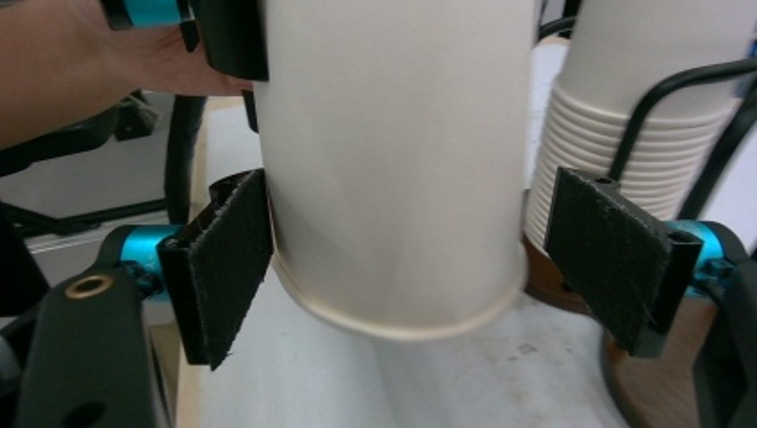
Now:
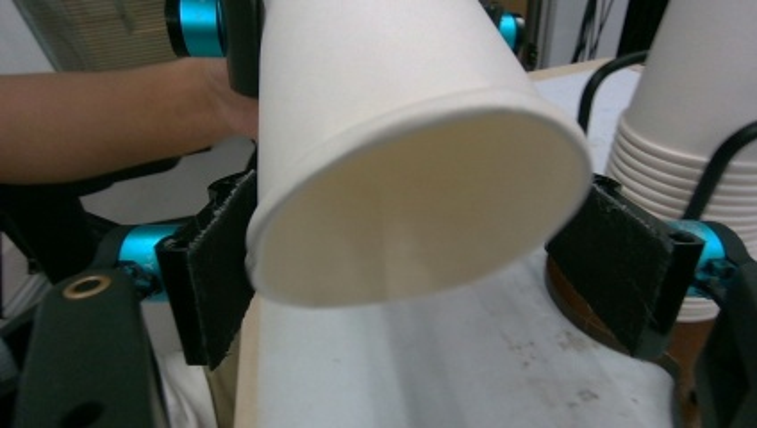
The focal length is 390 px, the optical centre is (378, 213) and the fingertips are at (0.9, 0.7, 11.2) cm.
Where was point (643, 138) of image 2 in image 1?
[574, 99]
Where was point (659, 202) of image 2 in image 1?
[588, 161]
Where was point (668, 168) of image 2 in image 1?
[595, 127]
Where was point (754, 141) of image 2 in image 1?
[665, 96]
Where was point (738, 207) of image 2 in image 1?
[654, 163]
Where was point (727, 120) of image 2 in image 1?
[644, 77]
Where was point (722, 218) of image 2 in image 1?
[640, 173]
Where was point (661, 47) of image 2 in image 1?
[587, 11]
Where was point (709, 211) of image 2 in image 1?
[629, 167]
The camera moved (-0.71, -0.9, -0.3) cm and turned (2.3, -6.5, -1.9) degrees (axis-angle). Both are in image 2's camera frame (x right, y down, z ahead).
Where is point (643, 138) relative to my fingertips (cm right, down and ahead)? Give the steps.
In image 1: (574, 99)
Lens distortion: small
Without the rotation = (574, 99) rotated by (-2.3, 6.5, 1.9) degrees = (634, 116)
Disparity in y = 116 - 138 = -22 px
Pixels from centre = 116 - 213 = -97 px
Depth = (focal length * move down - pixels from centre * move ahead) / disparity = (390 * (-0.9) - (-97) * (-0.3)) / (-22) = (-351 - 29.1) / (-22) = -380.1 / (-22) = 17.3 cm
Right of the camera: about 11.9 cm
Down from the camera: about -3.4 cm
Offset = (right, down, depth) - fingertips = (11.9, -3.4, 17.3) - (0.9, 0.7, 11.2) = (11.0, -4.1, 6.1) cm
Between the fingers? no
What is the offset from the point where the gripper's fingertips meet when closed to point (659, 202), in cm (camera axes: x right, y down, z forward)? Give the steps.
In image 1: (588, 161)
Lens distortion: small
Without the rotation = (588, 161) rotated by (-2.3, 6.5, 1.9) degrees = (649, 182)
Disparity in y = 182 - 202 = -20 px
Pixels from centre = 182 - 213 = -31 px
Depth = (focal length * move down - pixels from centre * move ahead) / disparity = (390 * (-0.9) - (-31) * (-0.3)) / (-20) = (-351 - 9.3) / (-20) = -360.3 / (-20) = 18.0 cm
Right of the camera: about 13.2 cm
Down from the camera: about -0.5 cm
Offset = (right, down, depth) - fingertips = (13.2, -0.5, 18.0) - (0.9, 0.7, 11.2) = (12.3, -1.2, 6.8) cm
Between the fingers? no
